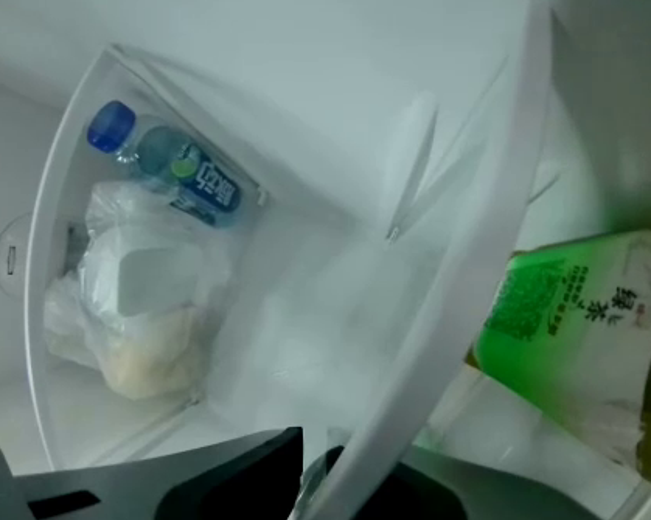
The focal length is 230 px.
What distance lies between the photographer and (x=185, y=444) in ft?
0.817

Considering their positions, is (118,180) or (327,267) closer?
(118,180)

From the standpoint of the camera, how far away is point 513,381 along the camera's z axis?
0.294 feet

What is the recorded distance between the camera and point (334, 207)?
313mm

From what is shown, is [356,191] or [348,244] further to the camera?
[348,244]

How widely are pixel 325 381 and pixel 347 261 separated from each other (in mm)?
179

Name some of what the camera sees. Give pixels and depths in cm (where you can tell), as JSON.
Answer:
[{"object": "blue-capped bottle", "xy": [171, 159], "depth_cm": 18.9}, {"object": "plastic bag", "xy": [140, 298], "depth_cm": 19.3}, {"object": "green-labelled bottle", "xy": [630, 351]}]

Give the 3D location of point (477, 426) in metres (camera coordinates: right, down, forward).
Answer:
(0.210, 0.212, 0.234)

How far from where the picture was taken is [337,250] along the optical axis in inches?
13.18

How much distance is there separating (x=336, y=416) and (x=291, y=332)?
0.149 metres

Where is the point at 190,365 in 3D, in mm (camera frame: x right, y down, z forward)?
(-213, 158, 310)

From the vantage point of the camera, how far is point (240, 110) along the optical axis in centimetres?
15.9

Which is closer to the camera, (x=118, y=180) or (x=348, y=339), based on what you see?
(x=118, y=180)

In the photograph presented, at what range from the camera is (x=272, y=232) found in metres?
0.358

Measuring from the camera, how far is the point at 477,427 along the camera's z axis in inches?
9.16

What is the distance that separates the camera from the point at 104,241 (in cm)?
15.9

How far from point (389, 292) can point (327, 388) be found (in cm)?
16.9

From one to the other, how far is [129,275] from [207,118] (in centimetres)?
15.2
